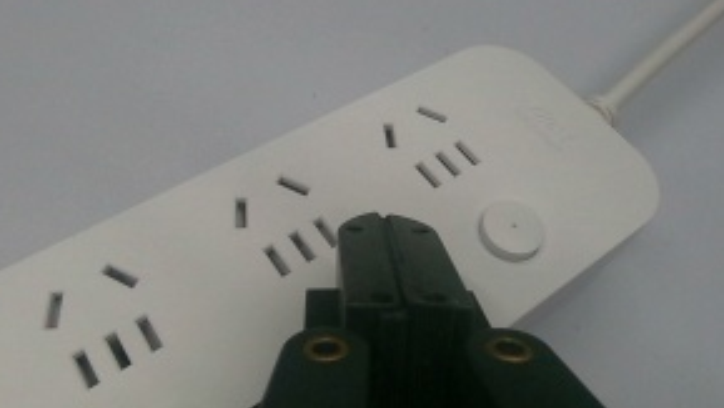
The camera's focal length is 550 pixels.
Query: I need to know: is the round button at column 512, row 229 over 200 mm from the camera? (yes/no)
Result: no
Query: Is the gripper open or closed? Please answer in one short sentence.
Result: The gripper is closed.
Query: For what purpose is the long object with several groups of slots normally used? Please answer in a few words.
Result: Supplying electricity to several devices
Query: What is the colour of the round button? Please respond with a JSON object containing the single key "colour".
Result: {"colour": "white"}
